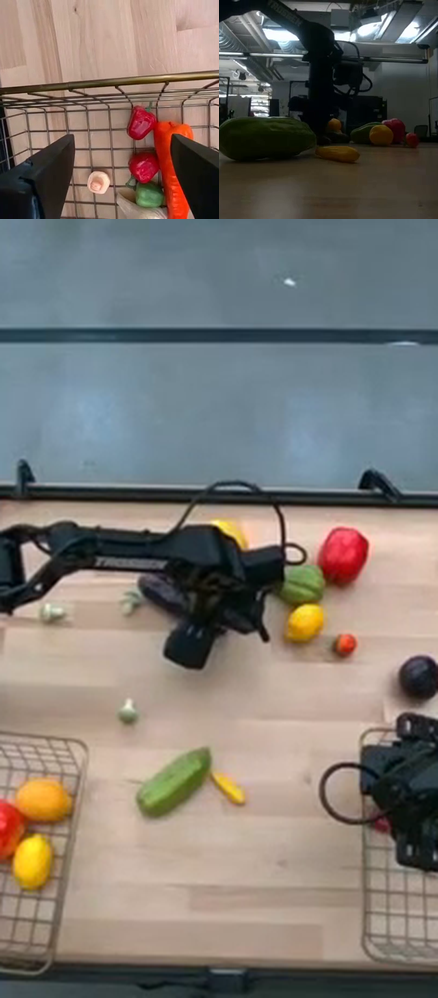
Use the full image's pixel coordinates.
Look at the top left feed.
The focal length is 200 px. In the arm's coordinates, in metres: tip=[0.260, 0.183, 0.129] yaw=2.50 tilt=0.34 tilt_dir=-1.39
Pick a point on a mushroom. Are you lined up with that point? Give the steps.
Mushroom: pixel (97, 181)
Going straight down, the gripper lands at: (141, 113)
Gap right in the image ~ -0.053 m
Gap up in the image ~ -0.091 m
Image right, in the arm's axes = (cos(yaw), sin(yaw)) = (cos(2.50), sin(2.50)) = (-0.801, 0.598)
Image up, in the arm's axes = (-sin(yaw), cos(yaw)) = (-0.598, -0.801)
Move = gap right * image right + gap up * image up = -0.053 * (-0.801, 0.598) + (-0.091) * (-0.598, -0.801) = (0.097, 0.041) m
Target = tip + move = (0.260, 0.183) + (0.097, 0.041) = (0.357, 0.224) m
Distance to move = sqrt(0.097**2 + 0.041**2) = 0.105 m
Lined up (within 0.02 m)? 0.105 >= 0.02, so no
